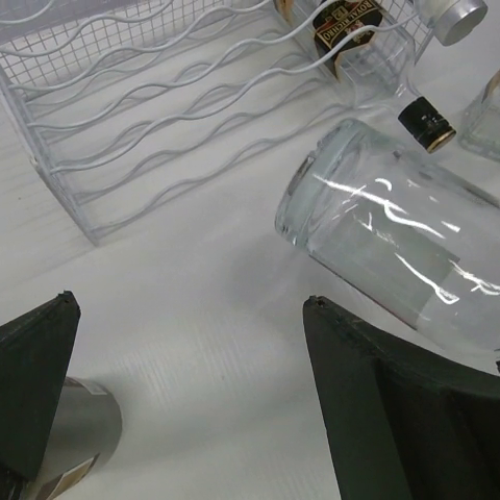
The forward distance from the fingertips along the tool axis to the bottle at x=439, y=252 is 0.063 m.
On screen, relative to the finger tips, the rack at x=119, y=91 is higher.
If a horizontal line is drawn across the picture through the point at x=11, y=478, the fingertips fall above it.
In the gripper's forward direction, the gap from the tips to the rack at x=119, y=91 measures 0.348 m.
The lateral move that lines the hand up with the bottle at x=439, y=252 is 0.133 m right.
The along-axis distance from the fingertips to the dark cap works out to 0.256 m.
